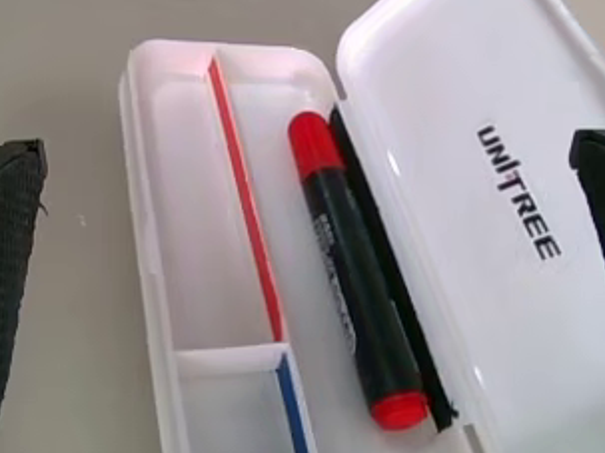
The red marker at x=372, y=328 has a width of 1.7 cm.
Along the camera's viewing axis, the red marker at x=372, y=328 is 25.6 cm out.
